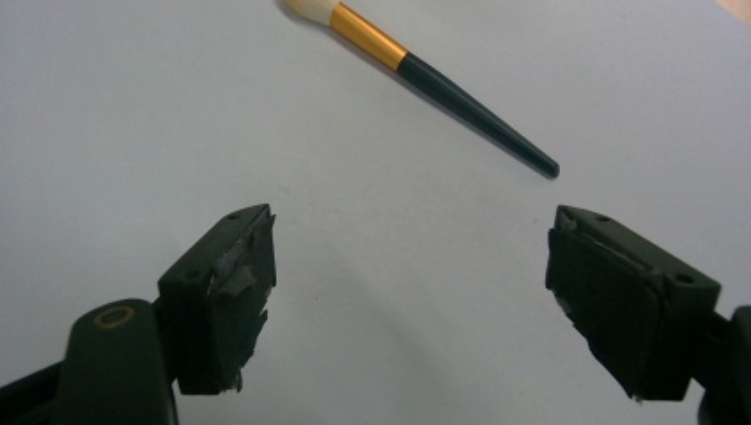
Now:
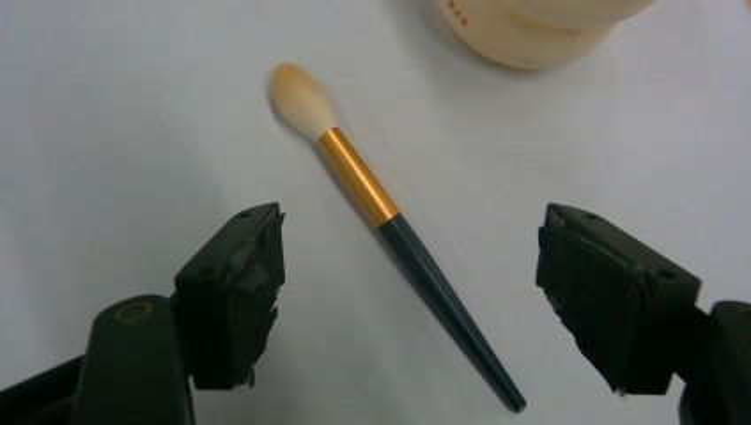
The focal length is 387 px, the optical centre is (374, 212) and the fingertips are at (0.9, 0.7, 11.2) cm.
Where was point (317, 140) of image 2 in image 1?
[329, 20]
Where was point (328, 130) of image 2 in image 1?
[335, 5]
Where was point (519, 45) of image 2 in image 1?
out of view
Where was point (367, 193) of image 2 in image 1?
[379, 41]
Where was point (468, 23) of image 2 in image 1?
out of view
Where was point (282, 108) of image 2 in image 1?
[295, 2]
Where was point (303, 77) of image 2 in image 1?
out of view
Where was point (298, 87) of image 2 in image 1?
out of view
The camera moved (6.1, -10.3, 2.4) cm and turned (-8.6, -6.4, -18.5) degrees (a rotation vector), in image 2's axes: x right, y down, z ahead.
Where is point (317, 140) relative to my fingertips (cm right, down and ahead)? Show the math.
Same point in image 1: (329, 20)
Lens distortion: small
Corrected for the turn = (329, 20) rotated by (8.6, 6.4, 18.5) degrees = (449, -56)
Disparity in y = -56 - 140 = -196 px
Pixels from centre = -56 - 212 = -268 px
Depth = (focal length * move down - pixels from centre * move ahead) / disparity = (387 * (-10.3) - (-268) * 2.4) / (-196) = (-3986.1 - (-643.2)) / (-196) = -3342.9 / (-196) = 17.1 cm
Right of the camera = (x - centre x) * depth / focal length = (317 - 374) * 17.1 / 387 = -2.5 cm
Down from the camera = (y - centre y) * depth / focal length = (140 - 212) * 17.1 / 387 = -3.2 cm
Offset = (right, down, depth) - fingertips = (-2.5, -3.2, 17.1) - (0.9, 0.7, 11.2) = (-3.4, -3.9, 5.9) cm
Between the fingers? no
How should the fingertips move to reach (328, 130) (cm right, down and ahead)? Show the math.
Same point in image 1: (335, 5)
Lens distortion: small
Corrected for the turn = (335, 5) rotated by (8.6, 6.4, 18.5) degrees = (461, -72)
Disparity in y = -72 - 130 = -202 px
Pixels from centre = -72 - 212 = -284 px
Depth = (focal length * move down - pixels from centre * move ahead) / disparity = (387 * (-10.3) - (-284) * 2.4) / (-202) = (-3986.1 - (-681.6)) / (-202) = -3304.5 / (-202) = 16.4 cm
Right of the camera = (x - centre x) * depth / focal length = (328 - 374) * 16.4 / 387 = -1.9 cm
Down from the camera = (y - centre y) * depth / focal length = (130 - 212) * 16.4 / 387 = -3.5 cm
Offset = (right, down, depth) - fingertips = (-1.9, -3.5, 16.4) - (0.9, 0.7, 11.2) = (-2.8, -4.2, 5.2) cm
Between the fingers? no
